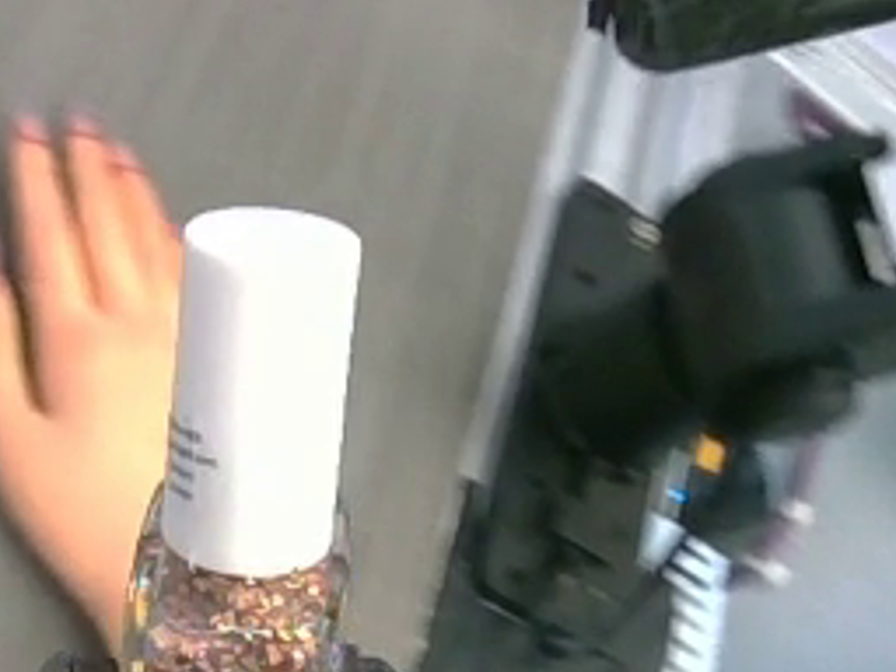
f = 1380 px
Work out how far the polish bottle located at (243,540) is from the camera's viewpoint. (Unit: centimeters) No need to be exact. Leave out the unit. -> 12
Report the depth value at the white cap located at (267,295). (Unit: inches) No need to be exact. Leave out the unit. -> 4
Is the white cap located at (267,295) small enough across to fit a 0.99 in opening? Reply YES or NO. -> YES
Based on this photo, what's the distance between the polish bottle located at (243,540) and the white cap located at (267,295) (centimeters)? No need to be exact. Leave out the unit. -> 2
